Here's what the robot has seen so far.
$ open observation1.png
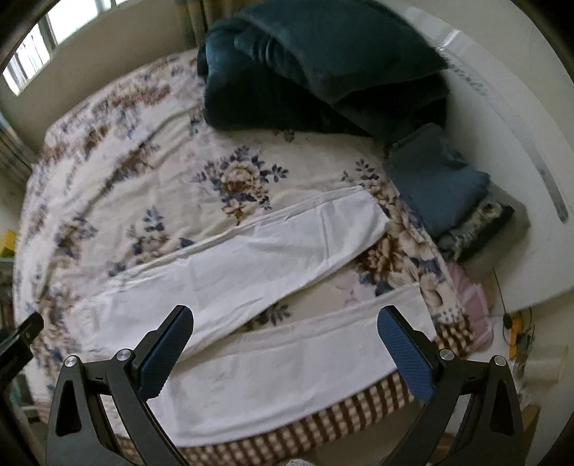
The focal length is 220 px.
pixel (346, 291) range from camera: 27.2 cm
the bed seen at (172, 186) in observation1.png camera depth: 31.7 cm
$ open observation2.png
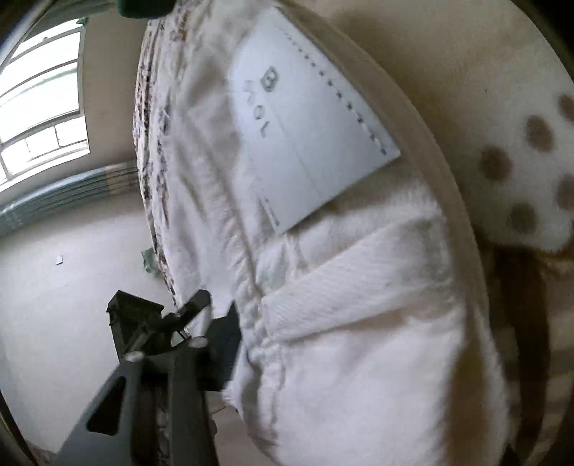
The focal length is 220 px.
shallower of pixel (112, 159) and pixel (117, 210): pixel (112, 159)
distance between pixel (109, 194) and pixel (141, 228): 45.5 cm
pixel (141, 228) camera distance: 169.5 cm
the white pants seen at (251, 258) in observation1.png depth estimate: 28.5 cm
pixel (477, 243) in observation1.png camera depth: 24.8 cm
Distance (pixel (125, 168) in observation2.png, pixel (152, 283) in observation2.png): 96.2 cm
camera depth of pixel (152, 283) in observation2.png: 153.4 cm
